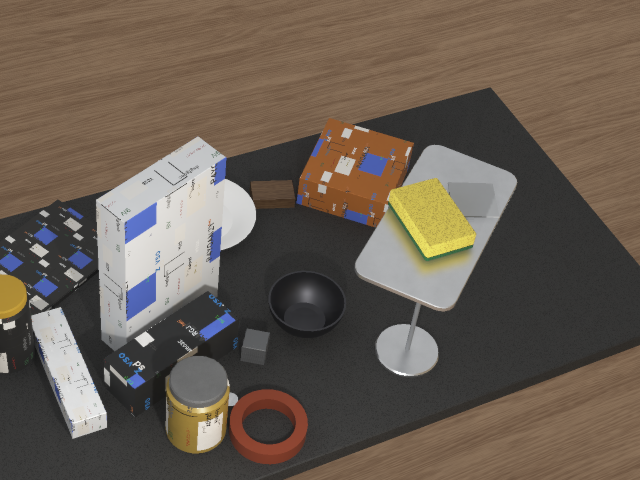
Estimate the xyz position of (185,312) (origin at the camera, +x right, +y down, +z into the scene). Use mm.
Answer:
(-195, 105, 1834)

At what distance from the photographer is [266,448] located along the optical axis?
1.747 m

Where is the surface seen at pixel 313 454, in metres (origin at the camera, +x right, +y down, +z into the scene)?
(-0.009, 0.301, 1.776)

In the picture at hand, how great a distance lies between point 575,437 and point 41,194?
145.1 centimetres

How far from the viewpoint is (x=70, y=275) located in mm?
1936

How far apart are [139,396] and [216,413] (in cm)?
12.9

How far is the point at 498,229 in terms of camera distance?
210.7 cm

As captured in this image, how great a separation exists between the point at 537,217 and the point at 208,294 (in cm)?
60.9

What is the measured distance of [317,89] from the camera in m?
3.608

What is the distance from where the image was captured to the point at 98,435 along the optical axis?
1.761m

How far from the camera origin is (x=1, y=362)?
1.788 metres

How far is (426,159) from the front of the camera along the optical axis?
1779mm

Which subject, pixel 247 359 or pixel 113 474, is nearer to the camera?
pixel 113 474

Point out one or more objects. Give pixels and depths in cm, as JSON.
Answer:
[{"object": "block", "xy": [255, 346], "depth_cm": 184.8}]

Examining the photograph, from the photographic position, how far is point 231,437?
177.1cm

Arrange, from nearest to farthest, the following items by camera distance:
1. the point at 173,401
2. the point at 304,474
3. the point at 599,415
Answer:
1. the point at 173,401
2. the point at 304,474
3. the point at 599,415

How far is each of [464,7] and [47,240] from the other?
7.430 ft

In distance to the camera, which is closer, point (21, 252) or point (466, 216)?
point (466, 216)
